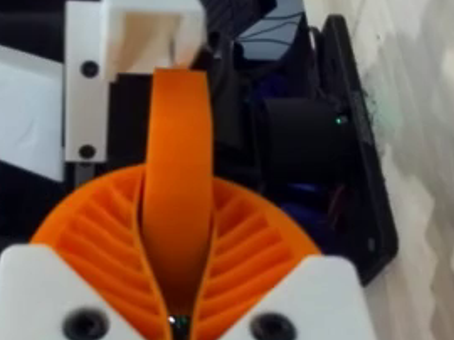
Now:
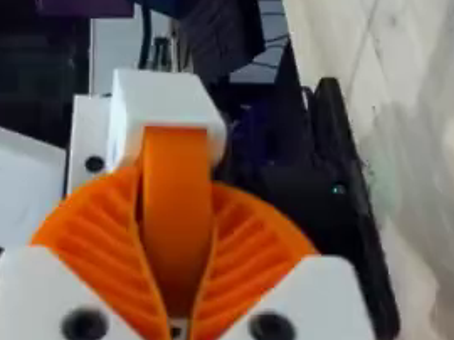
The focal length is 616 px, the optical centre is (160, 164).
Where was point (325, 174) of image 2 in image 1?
[329, 106]
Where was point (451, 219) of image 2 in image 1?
[450, 136]
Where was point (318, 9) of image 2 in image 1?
out of view
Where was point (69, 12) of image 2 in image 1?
out of view
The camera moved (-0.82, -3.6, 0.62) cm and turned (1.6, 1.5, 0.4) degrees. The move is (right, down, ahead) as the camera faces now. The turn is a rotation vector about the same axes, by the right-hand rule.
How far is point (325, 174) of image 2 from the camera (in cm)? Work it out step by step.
Match in image 1: (329, 106)
Lens distortion: small
Without the rotation = (329, 106) rotated by (-1.6, -1.5, -0.4) degrees = (311, 123)
Shift in y = 123 - 174 = -51 px
Pixels from centre = 123 - 164 = -41 px
Depth = (focal length × move down - pixels from centre × move ahead) / shift = (616 × (-3.6) - (-41) × 0.62) / (-51) = (-2217.6 - (-25.42)) / (-51) = -2192.18 / (-51) = 43.0 cm
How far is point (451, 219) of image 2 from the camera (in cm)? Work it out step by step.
Match in image 1: (450, 136)
Lens distortion: small
Without the rotation = (450, 136) rotated by (-1.6, -1.5, -0.4) degrees = (430, 152)
Shift in y = 152 - 219 = -67 px
Pixels from centre = 152 - 164 = -12 px
Depth = (focal length × move down - pixels from centre × move ahead) / shift = (616 × (-3.6) - (-12) × 0.62) / (-67) = (-2217.6 - (-7.44)) / (-67) = -2210.16 / (-67) = 33.0 cm
